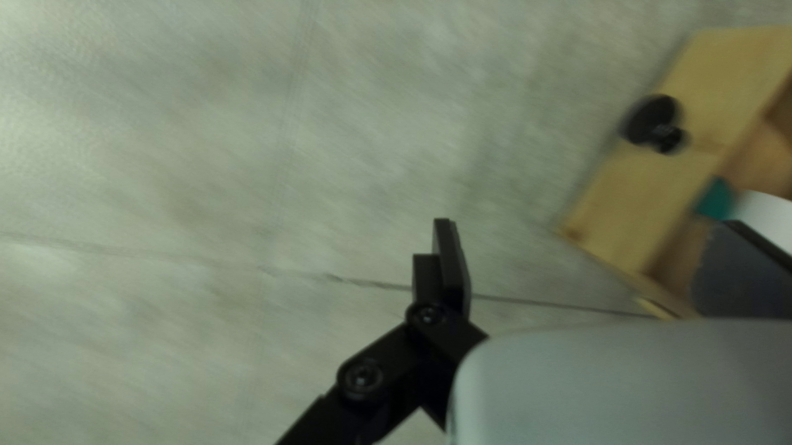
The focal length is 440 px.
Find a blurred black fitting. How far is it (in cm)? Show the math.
Location: (654, 123)
Edges: (631, 113), (684, 131)
Size in pixels = √((684 - 631)² + (131 - 113)²) = 56 px
True size ≈ 3.1 cm
Distance = focal length · true size / size in pixels = 440 · 3.1 / 56 = 24.4 cm
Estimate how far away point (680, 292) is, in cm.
35.7
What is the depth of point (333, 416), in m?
0.091
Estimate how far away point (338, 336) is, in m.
0.284
